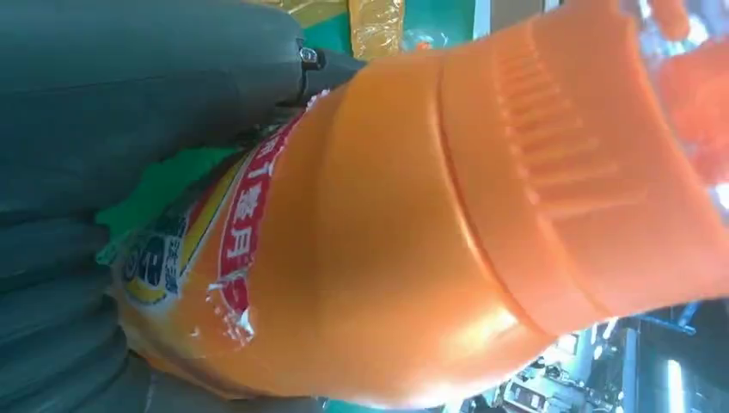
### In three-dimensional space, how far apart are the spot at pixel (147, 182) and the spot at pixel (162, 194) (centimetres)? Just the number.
1.2

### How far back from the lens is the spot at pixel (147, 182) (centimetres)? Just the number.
24.7

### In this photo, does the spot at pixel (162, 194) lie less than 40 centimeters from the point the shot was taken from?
yes

